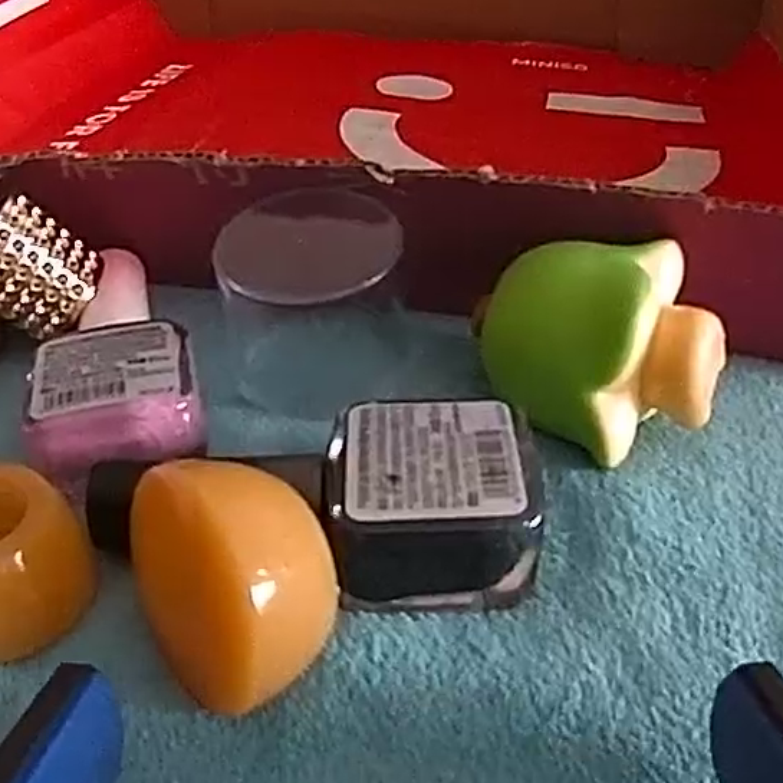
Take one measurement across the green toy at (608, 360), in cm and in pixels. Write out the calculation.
Physical size ≈ 3.9 cm
Endpoints: (555, 243), (639, 426)
Size in the image = √((639 - 555)² + (426 - 243)²) = 201 px
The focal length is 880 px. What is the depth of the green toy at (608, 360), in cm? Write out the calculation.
Depth = focal length · physical size / size in the image = 880 · 3.9 / 201 = 17.1 cm
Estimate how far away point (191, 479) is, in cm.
12.2
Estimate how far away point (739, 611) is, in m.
0.141
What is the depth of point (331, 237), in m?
0.173
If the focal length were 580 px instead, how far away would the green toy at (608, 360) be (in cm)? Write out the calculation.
Depth = focal length · physical size / size in the image = 580 · 3.9 / 201 = 11.3 cm
